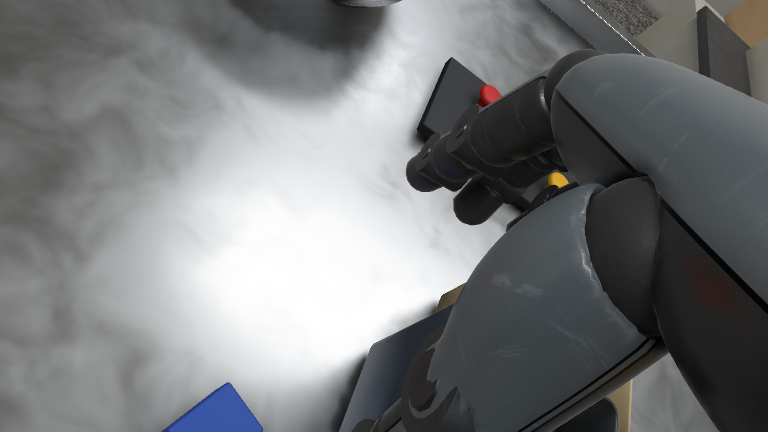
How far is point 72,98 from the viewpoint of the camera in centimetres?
40.9

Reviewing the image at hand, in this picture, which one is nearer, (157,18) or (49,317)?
(49,317)

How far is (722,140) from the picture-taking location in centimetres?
7.6

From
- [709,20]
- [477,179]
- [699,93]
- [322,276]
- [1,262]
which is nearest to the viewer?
[699,93]

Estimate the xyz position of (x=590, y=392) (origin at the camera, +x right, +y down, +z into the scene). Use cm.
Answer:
(3.3, 2.8, 9.0)

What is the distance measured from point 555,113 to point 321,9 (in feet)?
1.700

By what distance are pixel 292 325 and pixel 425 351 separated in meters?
0.319

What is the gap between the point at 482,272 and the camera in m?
0.098

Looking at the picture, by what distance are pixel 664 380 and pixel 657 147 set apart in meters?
0.627

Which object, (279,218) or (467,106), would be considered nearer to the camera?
(279,218)

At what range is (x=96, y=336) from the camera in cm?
35.3

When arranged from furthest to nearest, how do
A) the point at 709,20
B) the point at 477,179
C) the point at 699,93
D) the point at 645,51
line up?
the point at 709,20, the point at 645,51, the point at 477,179, the point at 699,93

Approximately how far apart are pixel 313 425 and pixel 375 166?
23.9 centimetres

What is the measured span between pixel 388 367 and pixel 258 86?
27.1 cm

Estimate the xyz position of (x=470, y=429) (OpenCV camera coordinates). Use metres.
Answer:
(0.016, 0.039, 0.102)

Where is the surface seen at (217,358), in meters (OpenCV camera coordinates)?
(-0.113, 0.097, 0.385)

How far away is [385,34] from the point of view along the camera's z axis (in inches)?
24.54

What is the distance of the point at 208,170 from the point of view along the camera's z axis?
44.1cm

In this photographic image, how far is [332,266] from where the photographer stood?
0.462 meters

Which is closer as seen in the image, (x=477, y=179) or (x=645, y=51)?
(x=477, y=179)

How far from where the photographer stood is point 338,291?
1.494 feet

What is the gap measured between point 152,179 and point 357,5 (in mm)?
297

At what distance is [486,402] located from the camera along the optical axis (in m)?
0.097
